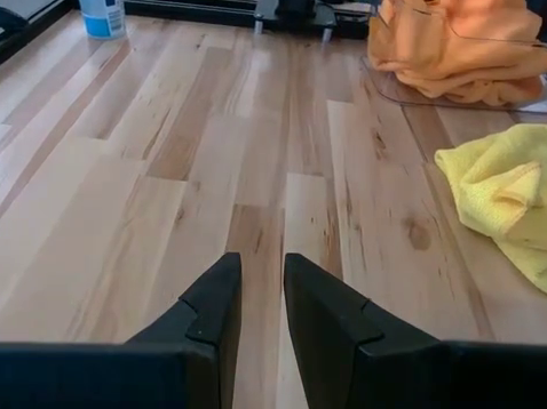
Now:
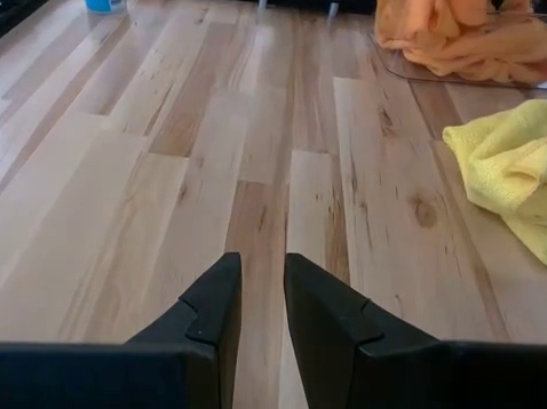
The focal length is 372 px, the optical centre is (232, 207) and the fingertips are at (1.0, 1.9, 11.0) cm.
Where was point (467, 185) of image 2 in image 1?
[459, 208]
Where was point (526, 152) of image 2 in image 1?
[514, 177]
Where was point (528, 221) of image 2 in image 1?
[518, 244]
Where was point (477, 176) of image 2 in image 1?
[468, 200]
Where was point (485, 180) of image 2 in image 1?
[476, 204]
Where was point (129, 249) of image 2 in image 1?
[127, 273]
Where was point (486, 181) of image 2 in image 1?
[477, 205]
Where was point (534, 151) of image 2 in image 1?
[522, 176]
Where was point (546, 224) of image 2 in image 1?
[535, 247]
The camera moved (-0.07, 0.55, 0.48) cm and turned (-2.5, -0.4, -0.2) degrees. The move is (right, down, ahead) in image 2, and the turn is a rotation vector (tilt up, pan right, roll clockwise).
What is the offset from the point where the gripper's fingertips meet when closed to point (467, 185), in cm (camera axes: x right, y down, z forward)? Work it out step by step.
In image 1: (459, 208)
Lens distortion: small
With the camera's turn undone = (459, 208) rotated by (2.5, 0.4, 0.2) degrees = (463, 193)
Disparity in y = 193 − 185 = 8 px, too small to triangulate
Depth by eye ≈ 30.2 cm
Right of the camera ≈ 19.3 cm
Down from the camera ≈ -1.8 cm
From the fingertips = (right, down, depth) − fingertips = (19.3, -1.8, 30.2) − (1.0, 1.9, 11.0) = (18.3, -3.7, 19.2) cm
Is that point where the fingertips would close? no
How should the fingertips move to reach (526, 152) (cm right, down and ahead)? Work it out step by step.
In image 1: (514, 177)
Lens distortion: small
With the camera's turn undone = (514, 177) rotated by (2.5, 0.4, 0.2) degrees = (520, 161)
Disparity in y = 161 − 152 = 9 px, too small to triangulate
Depth by eye ≈ 24.0 cm
Right of the camera ≈ 19.3 cm
Down from the camera ≈ -3.6 cm
From the fingertips = (right, down, depth) − fingertips = (19.3, -3.6, 24.0) − (1.0, 1.9, 11.0) = (18.3, -5.5, 13.0) cm
Is that point where the fingertips would close? no
